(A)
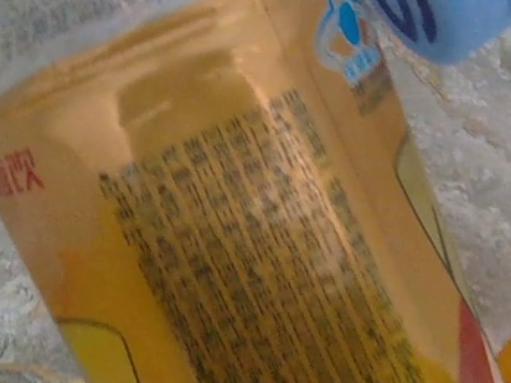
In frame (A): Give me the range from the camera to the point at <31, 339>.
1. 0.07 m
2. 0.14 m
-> 2
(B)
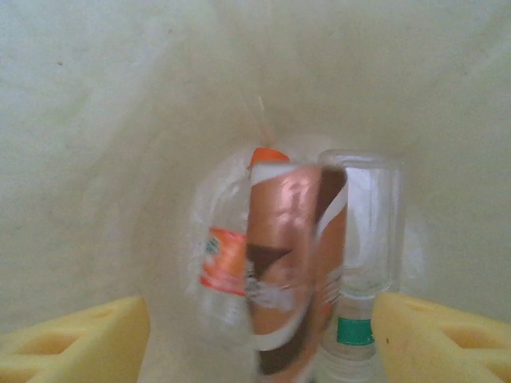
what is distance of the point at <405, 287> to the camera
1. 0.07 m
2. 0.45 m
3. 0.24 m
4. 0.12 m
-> 3
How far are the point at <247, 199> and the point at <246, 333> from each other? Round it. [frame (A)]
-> 0.02 m.
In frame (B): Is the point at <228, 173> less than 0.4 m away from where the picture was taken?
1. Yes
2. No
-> 1
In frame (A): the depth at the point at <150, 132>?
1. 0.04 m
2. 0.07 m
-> 2
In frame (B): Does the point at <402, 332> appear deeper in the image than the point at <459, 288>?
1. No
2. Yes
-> 1
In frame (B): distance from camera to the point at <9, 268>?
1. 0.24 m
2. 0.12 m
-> 2
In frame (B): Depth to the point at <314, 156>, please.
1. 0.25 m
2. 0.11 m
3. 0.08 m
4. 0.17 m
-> 1
